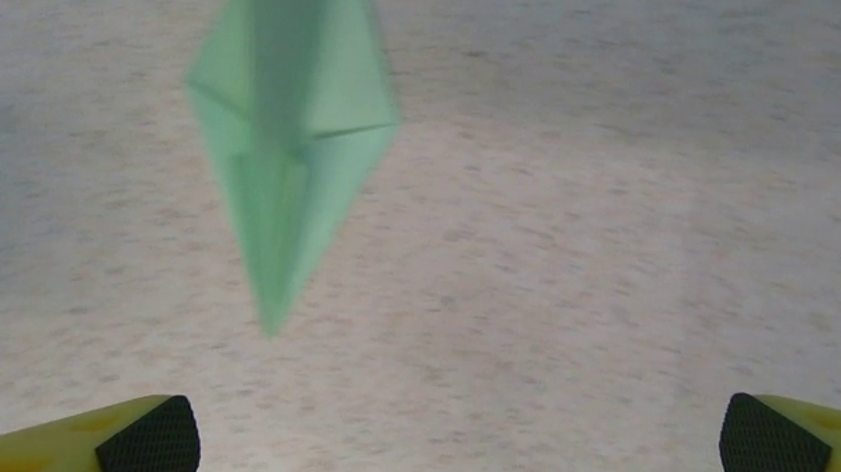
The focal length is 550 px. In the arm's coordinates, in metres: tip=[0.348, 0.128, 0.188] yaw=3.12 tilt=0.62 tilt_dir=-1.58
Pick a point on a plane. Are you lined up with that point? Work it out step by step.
Plane: at (291, 172)
Going straight down, the gripper lands at: (462, 347)
Gap right in the picture ≈ -0.088 m
Gap up in the picture ≈ 0.090 m
Picture right, in the arm's axes = (cos(yaw), sin(yaw)) = (cos(3.12), sin(3.12)) = (-1.000, 0.022)
Picture up, in the arm's axes = (-sin(yaw), cos(yaw)) = (-0.022, -1.000)
Move = gap right × picture right + gap up × picture up = -0.088 × (-1.000, 0.022) + 0.090 × (-0.022, -1.000) = (0.086, -0.092) m
New position = tip + move = (0.348, 0.128) + (0.086, -0.092) = (0.434, 0.036) m
Length of the move = √(0.086² + (-0.092)²) = 0.126 m
Lined up (within 0.02 m)? 0.126 ≥ 0.02, so no
